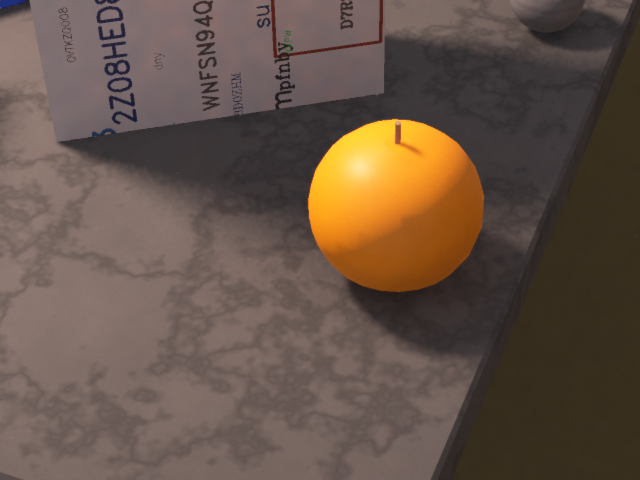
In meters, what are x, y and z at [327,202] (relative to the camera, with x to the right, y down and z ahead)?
(0.003, -0.015, 0.558)

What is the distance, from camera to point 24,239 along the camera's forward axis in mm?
620

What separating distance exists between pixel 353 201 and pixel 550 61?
0.212 m

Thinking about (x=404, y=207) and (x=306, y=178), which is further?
(x=306, y=178)

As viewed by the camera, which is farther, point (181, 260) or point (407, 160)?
point (181, 260)

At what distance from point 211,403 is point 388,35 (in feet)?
0.885

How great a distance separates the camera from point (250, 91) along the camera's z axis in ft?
2.221

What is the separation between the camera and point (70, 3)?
62.2 centimetres

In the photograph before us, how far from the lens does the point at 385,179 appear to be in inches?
21.54

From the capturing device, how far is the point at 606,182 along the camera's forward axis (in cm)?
174.8

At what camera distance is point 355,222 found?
0.550 m

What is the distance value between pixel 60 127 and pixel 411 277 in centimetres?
20.7

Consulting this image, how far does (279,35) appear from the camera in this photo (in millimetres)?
659

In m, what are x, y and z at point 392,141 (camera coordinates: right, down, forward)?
(0.030, -0.040, 0.558)

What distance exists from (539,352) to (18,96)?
946mm

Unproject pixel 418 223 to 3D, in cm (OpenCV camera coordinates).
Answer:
(3.9, -0.7, 54.6)

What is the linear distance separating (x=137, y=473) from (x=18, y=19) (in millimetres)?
328

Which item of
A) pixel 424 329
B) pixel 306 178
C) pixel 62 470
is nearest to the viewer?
pixel 62 470

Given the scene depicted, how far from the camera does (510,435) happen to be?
56.98 inches

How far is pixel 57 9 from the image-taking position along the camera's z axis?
62.2cm

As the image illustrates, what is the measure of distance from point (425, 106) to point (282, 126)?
0.240ft

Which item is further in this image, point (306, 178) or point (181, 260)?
point (306, 178)

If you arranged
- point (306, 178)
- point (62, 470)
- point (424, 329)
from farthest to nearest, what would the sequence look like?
point (306, 178)
point (424, 329)
point (62, 470)
